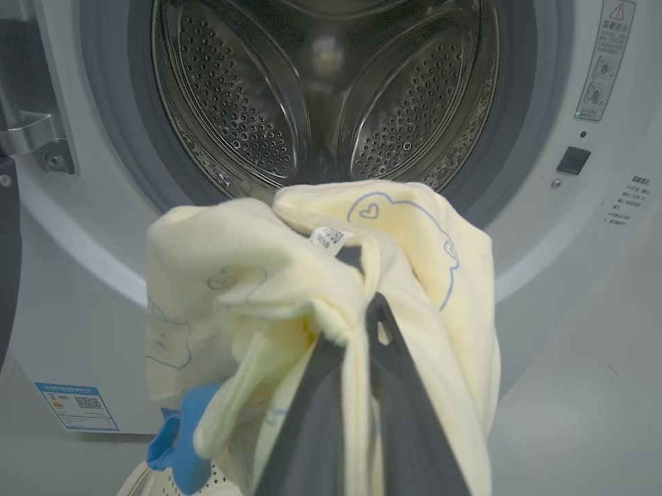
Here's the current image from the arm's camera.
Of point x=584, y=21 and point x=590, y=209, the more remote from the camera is point x=590, y=209.
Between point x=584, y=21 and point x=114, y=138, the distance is 0.301m.
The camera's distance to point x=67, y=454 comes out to 0.416m.
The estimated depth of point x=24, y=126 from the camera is 0.192m.
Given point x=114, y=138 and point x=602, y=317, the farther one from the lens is point x=602, y=317.
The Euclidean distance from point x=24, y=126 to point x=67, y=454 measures 0.415m.
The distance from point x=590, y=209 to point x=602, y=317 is 0.777m.
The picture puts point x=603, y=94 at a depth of 0.213m.
